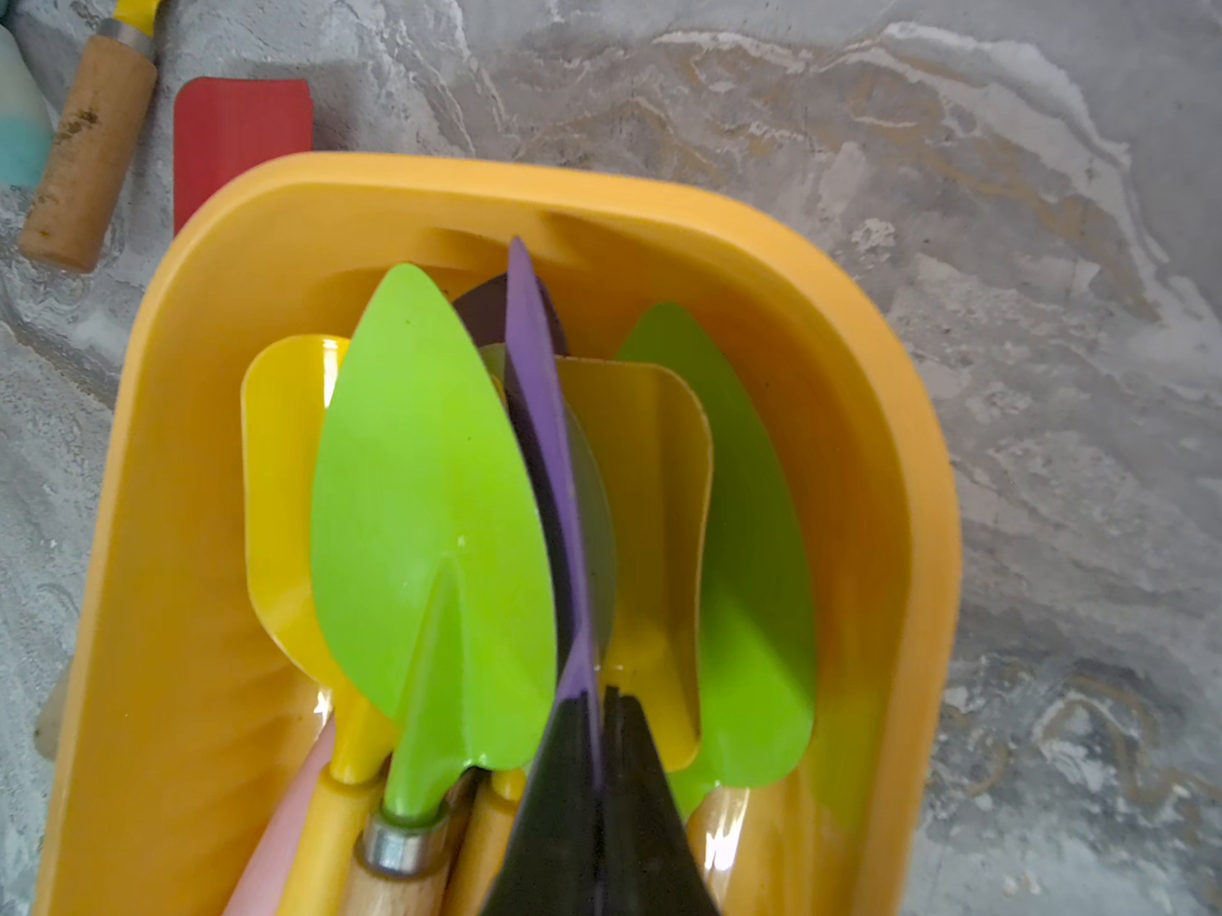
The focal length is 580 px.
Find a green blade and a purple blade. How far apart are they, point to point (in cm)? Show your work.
Green blade: at (430, 563), depth ≈ 11.8 cm
Purple blade: at (534, 382), depth ≈ 10.2 cm
Gap across the image ≈ 4.1 cm
Depth gap = 11.8 - 10.2 = 1.6 cm
Total distance = sqrt(gap across the image^2 + depth gap^2) = sqrt(4.1^2 + 1.6^2) = 4.4 cm
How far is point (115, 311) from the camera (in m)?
0.236
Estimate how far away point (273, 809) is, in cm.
17.2
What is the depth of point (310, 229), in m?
0.128
